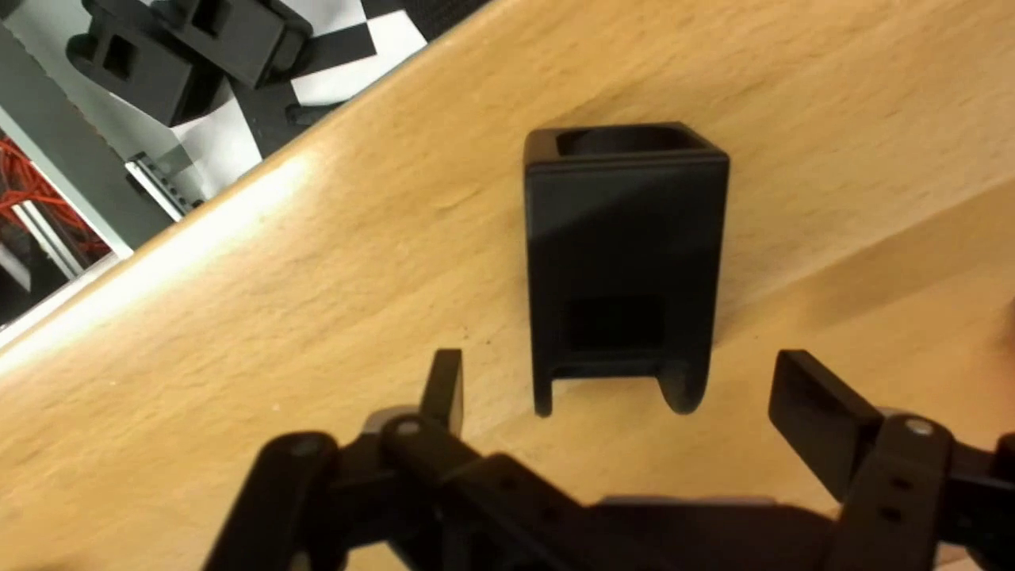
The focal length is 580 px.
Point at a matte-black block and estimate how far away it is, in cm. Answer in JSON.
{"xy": [625, 183], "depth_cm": 12.8}
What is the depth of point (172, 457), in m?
0.222
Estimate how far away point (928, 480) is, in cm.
9.2
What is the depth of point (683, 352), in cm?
14.5
